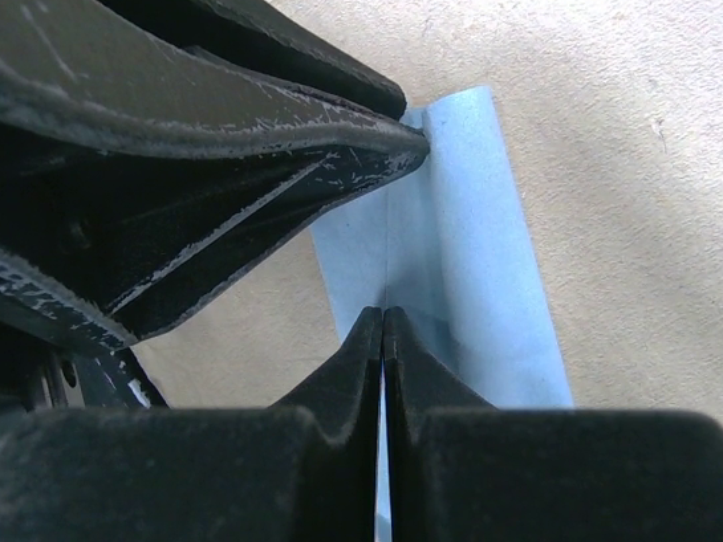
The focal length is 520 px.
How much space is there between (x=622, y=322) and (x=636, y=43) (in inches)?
2.63

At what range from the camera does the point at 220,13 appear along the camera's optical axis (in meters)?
0.083

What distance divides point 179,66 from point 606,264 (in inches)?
4.18

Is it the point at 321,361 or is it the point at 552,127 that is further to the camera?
the point at 321,361

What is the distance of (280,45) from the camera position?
9.4cm

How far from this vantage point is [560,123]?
4.91 inches

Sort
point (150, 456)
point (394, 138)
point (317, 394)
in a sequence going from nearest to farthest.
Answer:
point (150, 456) < point (317, 394) < point (394, 138)

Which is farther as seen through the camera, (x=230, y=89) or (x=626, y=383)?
(x=626, y=383)

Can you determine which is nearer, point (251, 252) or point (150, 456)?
point (150, 456)

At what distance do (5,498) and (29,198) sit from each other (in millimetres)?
50

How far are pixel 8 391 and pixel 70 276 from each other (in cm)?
2.9

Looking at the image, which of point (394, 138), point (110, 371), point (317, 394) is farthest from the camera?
point (110, 371)

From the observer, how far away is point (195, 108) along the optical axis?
0.067 metres

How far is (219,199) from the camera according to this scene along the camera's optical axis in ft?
0.314

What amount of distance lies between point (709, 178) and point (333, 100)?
0.284ft

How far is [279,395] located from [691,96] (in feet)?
0.479

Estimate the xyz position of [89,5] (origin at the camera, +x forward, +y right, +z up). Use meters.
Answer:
(0.057, -0.029, 0.029)

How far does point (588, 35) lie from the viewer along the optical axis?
118 millimetres

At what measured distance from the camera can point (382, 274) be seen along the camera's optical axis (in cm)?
15.2

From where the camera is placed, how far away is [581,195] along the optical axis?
0.126 metres

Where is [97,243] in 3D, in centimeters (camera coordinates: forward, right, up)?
(9.0, -4.5, 0.5)

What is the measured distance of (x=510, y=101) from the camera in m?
0.128

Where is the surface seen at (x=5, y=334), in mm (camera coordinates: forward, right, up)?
(95, -63, -11)
